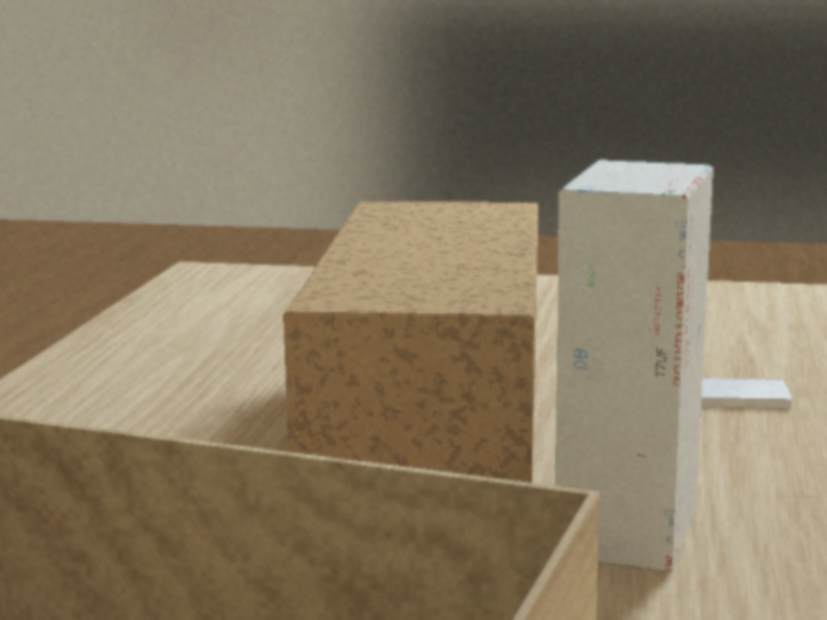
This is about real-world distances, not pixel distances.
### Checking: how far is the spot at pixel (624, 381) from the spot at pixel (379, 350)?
Around 6.4cm.

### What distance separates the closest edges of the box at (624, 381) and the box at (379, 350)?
Around 0.9cm.

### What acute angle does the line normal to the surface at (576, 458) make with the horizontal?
Around 0°.

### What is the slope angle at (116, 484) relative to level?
Around 90°.

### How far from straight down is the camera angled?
Around 74°.

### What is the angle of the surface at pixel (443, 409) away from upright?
Around 0°.

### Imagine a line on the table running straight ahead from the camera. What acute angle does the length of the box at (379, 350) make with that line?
Around 6°.

